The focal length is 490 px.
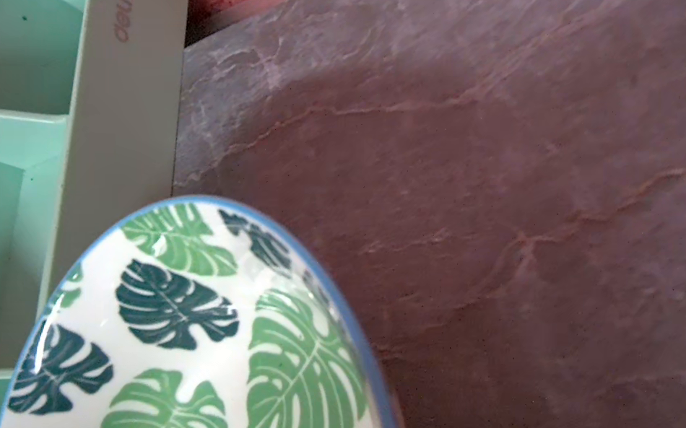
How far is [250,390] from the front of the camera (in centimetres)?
14.9

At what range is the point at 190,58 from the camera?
0.220 meters

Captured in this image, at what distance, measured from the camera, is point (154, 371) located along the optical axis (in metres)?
0.151

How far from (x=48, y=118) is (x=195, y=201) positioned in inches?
4.07

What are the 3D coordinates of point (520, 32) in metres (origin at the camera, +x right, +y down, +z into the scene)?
(0.052, -0.049, 0.136)

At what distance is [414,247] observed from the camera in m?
0.141

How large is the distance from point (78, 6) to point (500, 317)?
0.243 meters

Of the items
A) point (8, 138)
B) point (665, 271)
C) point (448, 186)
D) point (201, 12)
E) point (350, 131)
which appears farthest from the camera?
point (201, 12)

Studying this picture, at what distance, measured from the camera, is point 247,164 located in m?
0.186

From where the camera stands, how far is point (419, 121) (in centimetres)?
14.9

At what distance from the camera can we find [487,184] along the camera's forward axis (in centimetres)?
13.2

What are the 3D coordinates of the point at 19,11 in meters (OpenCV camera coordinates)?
(-0.142, -0.084, 0.230)

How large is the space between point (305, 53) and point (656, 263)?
0.132 meters

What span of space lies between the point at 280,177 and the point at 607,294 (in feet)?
0.364

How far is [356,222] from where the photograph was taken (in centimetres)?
15.4

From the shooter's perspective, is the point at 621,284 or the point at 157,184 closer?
the point at 621,284

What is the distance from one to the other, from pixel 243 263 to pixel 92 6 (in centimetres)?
12.7

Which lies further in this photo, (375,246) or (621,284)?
(375,246)

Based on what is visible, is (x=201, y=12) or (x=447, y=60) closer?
(x=447, y=60)

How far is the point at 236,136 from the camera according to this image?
0.192 m

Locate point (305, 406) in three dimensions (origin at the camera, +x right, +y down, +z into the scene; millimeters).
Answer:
(-10, 50, 138)

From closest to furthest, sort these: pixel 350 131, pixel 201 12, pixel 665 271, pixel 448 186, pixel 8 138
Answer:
pixel 665 271, pixel 448 186, pixel 350 131, pixel 8 138, pixel 201 12

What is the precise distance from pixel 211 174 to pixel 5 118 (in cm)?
6.9
